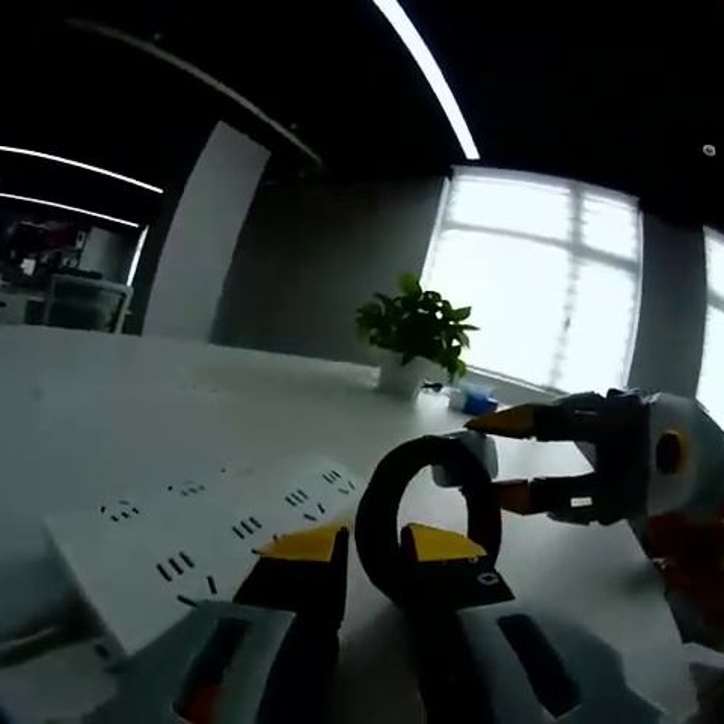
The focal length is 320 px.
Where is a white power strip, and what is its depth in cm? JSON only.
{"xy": [147, 554], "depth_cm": 9.3}
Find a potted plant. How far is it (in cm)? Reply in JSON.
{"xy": [415, 325], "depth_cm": 90.7}
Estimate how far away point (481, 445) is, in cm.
19.6
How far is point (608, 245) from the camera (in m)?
1.708
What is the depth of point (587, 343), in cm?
184.5
